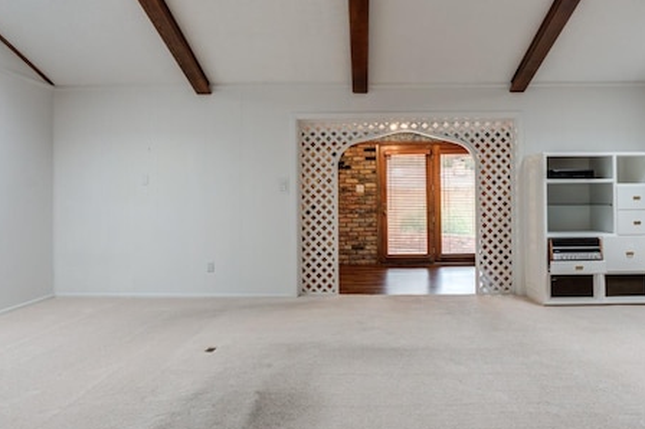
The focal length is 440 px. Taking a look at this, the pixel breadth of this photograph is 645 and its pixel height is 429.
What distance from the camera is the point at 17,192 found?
4750 millimetres

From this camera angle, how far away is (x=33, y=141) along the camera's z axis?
195 inches

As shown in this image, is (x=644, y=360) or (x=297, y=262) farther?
(x=297, y=262)

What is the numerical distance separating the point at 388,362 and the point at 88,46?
13.5 ft

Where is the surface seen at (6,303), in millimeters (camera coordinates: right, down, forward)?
(-3102, 869, 4623)

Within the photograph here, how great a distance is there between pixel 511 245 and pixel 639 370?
2.39 metres

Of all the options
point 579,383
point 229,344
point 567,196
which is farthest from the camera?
point 567,196

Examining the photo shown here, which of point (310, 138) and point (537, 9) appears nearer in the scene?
point (537, 9)

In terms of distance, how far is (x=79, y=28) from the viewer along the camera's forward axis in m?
4.22

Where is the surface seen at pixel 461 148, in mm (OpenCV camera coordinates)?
(2541, -1194, 7827)

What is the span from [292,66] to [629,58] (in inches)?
136

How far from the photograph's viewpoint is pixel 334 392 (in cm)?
250

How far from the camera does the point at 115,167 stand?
17.0 ft

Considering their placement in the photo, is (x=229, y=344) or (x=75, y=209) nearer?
(x=229, y=344)

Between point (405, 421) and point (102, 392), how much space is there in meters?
1.70

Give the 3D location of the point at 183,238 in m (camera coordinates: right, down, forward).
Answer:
(-1.56, 0.26, 5.13)

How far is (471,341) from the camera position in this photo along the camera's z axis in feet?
10.7

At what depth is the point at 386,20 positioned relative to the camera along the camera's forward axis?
3.90 m

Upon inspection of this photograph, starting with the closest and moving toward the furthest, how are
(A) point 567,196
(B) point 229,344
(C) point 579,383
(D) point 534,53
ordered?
(C) point 579,383, (B) point 229,344, (D) point 534,53, (A) point 567,196

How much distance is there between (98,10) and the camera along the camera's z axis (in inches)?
157

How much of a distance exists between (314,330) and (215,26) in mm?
2901

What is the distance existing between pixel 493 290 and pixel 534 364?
2271 mm

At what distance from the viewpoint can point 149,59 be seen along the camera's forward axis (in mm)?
4646
